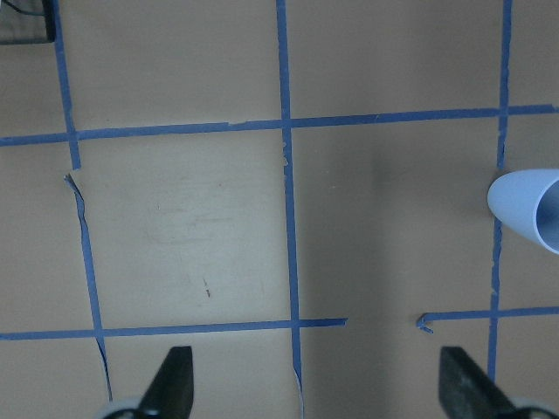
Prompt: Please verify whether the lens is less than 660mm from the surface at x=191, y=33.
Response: Yes.

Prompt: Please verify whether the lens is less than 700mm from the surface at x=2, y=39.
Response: Yes.

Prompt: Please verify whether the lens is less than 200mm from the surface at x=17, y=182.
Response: No.

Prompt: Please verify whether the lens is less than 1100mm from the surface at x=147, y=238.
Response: Yes.

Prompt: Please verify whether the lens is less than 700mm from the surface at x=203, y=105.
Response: Yes.

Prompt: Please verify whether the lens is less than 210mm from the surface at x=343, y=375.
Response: No.

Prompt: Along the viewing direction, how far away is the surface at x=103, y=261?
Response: About 476mm.

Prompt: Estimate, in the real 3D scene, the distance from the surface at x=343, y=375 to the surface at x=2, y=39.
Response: About 542mm.

